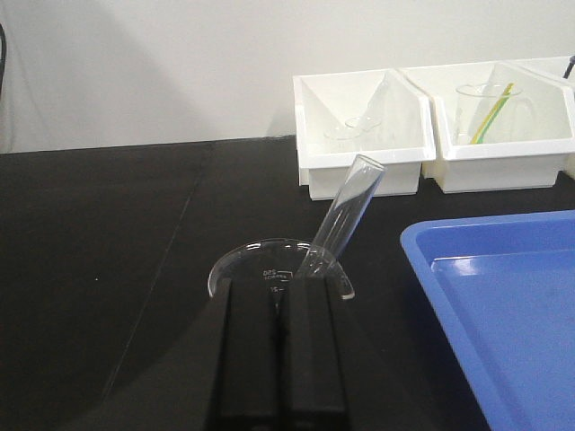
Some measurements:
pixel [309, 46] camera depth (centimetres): 71.6
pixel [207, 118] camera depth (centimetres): 77.6
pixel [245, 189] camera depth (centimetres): 58.8
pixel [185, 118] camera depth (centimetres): 77.8
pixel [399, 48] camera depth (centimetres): 71.2
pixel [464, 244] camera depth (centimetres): 40.4
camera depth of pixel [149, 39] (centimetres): 72.1
